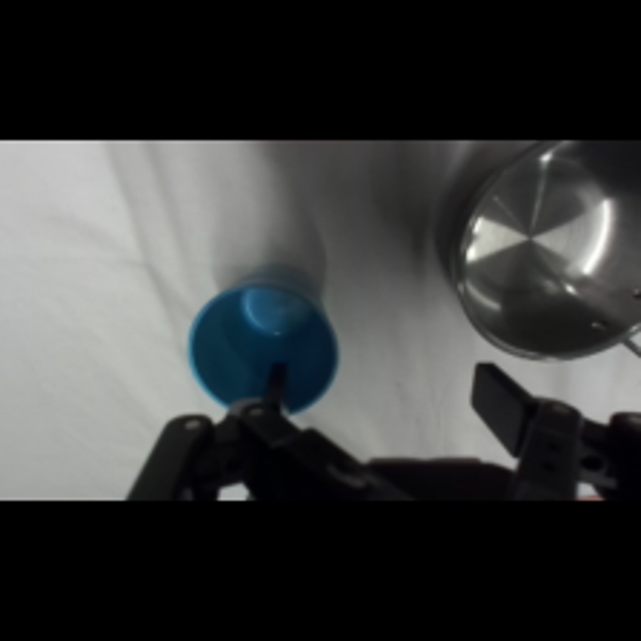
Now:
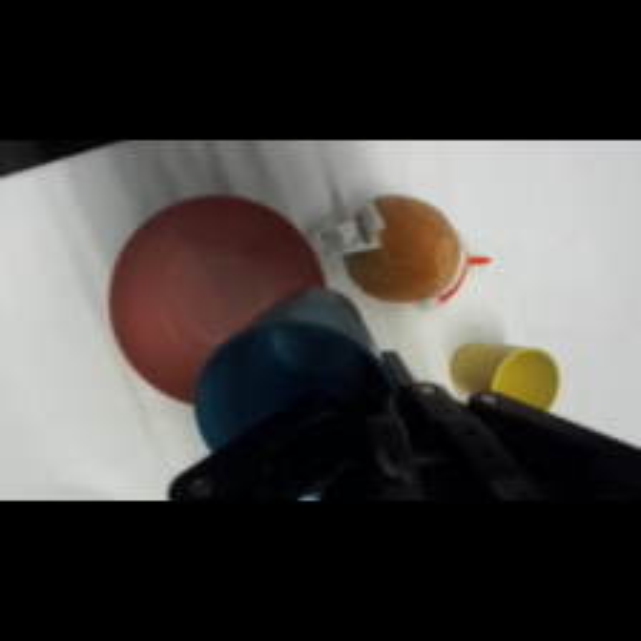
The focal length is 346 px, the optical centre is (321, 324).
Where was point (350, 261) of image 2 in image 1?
out of view
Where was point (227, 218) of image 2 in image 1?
out of view
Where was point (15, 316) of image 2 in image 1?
out of view
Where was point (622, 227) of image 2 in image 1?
out of view
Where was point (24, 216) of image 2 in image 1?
out of view
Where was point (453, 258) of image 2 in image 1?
out of view
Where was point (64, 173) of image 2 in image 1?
out of view
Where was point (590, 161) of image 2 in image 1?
out of view
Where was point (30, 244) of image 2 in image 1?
out of view
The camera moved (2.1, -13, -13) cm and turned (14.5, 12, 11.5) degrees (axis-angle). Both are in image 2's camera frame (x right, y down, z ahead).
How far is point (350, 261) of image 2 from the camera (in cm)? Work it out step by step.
Match in image 1: out of view, so can't triangulate
Depth by eye ≈ 33.0 cm
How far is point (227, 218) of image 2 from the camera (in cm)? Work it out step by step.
Match in image 1: out of view, so can't triangulate
Depth by eye ≈ 30.5 cm
